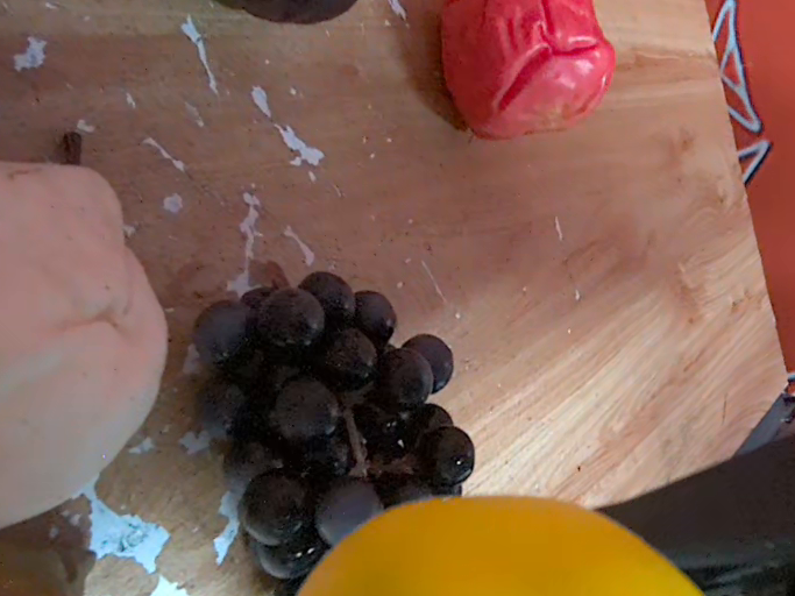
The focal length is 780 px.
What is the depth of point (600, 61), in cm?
31.9
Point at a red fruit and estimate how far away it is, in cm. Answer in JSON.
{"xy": [524, 42], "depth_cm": 30.5}
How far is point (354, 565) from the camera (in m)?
0.082
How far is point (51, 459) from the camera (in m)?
0.143
